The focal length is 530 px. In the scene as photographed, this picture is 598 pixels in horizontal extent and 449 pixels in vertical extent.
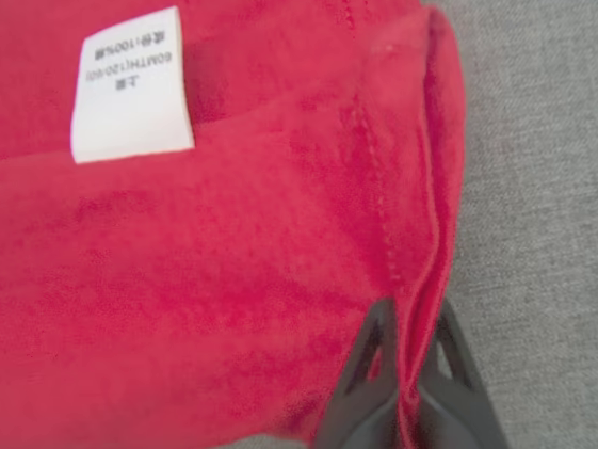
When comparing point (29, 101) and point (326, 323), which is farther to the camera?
point (29, 101)

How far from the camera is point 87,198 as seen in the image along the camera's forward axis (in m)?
0.123

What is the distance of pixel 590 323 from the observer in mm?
105

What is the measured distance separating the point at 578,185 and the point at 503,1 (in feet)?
0.160

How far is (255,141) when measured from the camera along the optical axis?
11.5 centimetres

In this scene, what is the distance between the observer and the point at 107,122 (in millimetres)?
121

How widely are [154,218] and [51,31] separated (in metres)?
0.062

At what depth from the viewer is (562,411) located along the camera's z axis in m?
0.106

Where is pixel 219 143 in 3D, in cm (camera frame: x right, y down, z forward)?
(-1.7, -1.7, 11.8)

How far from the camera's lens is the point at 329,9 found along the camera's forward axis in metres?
0.122

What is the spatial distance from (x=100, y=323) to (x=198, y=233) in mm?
31

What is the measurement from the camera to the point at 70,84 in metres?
0.140

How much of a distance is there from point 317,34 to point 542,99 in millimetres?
54

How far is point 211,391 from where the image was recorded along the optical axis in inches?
4.58

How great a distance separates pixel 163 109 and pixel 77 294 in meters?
0.045

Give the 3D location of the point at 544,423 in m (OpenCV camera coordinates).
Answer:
(0.053, 0.043, 0.107)

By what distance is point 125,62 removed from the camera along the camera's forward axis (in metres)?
0.121

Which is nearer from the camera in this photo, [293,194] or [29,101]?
[293,194]

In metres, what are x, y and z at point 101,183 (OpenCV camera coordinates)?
(-0.041, -0.009, 0.122)

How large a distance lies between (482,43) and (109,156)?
0.290 ft
